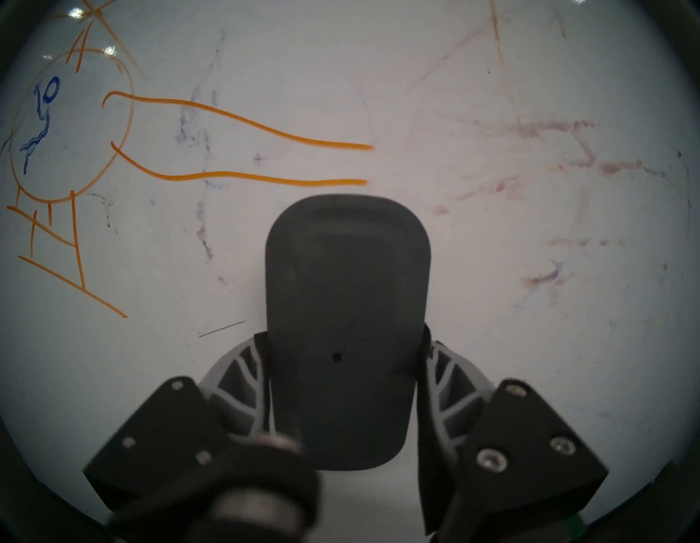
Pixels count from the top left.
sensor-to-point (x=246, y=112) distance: 10 centimetres
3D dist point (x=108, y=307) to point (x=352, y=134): 15 centimetres
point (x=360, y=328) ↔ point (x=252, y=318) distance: 6 centimetres
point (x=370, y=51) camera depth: 9 centimetres
